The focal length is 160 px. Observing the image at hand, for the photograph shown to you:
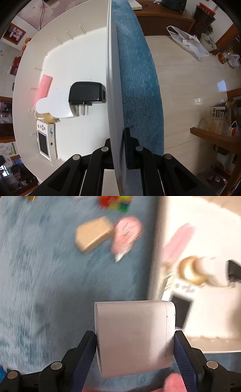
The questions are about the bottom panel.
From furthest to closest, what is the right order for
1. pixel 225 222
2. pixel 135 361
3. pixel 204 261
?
pixel 225 222
pixel 204 261
pixel 135 361

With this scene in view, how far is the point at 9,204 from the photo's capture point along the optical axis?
10.56 inches

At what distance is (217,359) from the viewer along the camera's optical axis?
0.889 feet

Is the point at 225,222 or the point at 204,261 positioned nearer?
the point at 204,261

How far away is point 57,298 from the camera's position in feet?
0.870

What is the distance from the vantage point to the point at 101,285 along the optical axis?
26.9 cm

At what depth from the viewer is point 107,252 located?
27.1cm

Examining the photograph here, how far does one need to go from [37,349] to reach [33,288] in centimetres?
11.3

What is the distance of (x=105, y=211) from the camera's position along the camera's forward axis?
27.5 cm

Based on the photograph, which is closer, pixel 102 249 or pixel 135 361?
pixel 135 361

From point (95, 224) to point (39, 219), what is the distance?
0.129 meters

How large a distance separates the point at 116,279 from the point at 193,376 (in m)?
0.218

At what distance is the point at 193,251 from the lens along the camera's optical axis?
278 millimetres

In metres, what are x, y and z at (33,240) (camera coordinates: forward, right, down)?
(0.268, -0.171, -0.104)

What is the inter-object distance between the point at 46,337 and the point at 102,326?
21.4cm

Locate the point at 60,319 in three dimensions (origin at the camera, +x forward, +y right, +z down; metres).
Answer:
(0.264, -0.106, 0.044)

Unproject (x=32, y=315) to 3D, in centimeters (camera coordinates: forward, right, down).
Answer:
(26.2, -16.3, 3.9)

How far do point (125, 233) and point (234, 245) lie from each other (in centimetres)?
24.9

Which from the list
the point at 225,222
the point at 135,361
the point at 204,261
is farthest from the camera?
the point at 225,222

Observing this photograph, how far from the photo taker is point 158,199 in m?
0.280

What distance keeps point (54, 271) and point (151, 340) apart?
0.226 m

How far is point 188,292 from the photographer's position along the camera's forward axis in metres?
0.270
